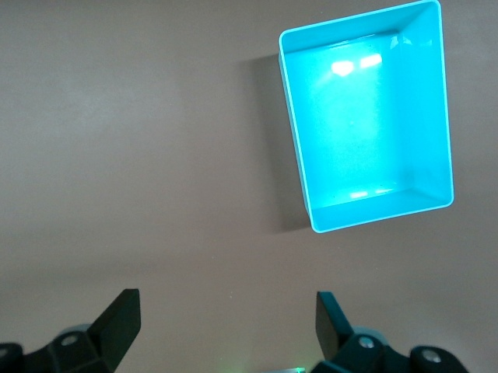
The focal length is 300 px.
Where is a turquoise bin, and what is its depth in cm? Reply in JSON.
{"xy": [363, 78], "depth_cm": 55.6}
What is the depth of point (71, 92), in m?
0.550
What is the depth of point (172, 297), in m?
0.639
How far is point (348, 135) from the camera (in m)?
0.577
